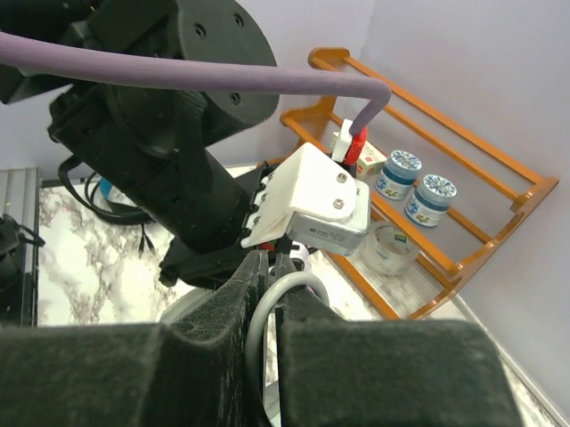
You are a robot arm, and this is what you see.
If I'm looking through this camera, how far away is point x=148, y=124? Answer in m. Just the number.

0.16

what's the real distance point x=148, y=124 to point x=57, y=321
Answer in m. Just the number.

0.50

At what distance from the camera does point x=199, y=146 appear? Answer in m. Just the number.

0.16

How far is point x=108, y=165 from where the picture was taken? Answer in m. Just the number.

0.19

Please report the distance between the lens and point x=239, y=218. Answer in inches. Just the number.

9

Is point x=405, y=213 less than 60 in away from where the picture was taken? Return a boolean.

true

